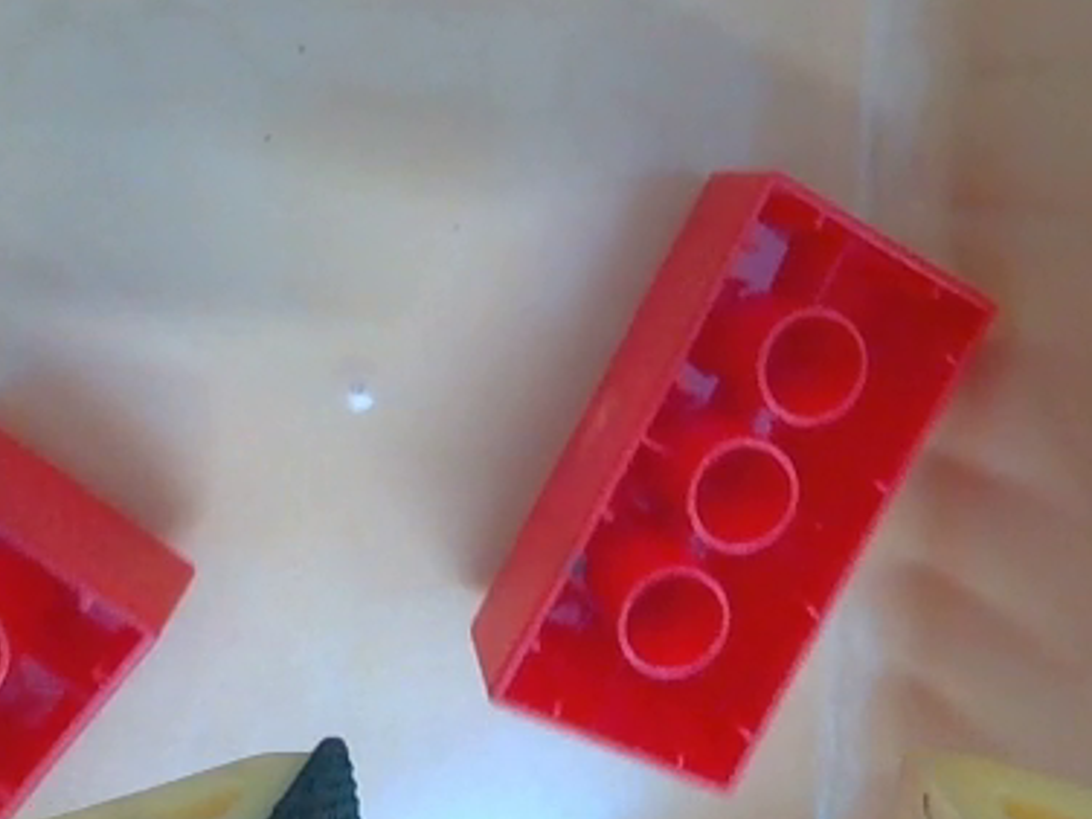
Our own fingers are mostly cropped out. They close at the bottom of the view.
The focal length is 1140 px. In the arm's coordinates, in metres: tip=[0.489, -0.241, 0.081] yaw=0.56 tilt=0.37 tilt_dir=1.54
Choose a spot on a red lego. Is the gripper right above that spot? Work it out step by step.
Red lego: pixel (791, 358)
Where the gripper would land: (551, 663)
Error right in the image ≈ 0.027 m
Error up in the image ≈ 0.033 m
Image right, in the arm's axes = (cos(yaw), sin(yaw)) = (cos(0.56), sin(0.56)) = (0.847, 0.531)
Image up, in the arm's axes = (-sin(yaw), cos(yaw)) = (-0.531, 0.847)
Move = error right * image right + error up * image up = 0.027 * (0.847, 0.531) + 0.033 * (-0.531, 0.847) = (0.005, 0.042) m
Goal = tip + move = (0.489, -0.241) + (0.005, 0.042) = (0.494, -0.199) m
Distance to move = sqrt(0.005^2 + 0.042^2) = 0.042 m
Lined up (within 0.02 m)? 0.042 >= 0.02, so no
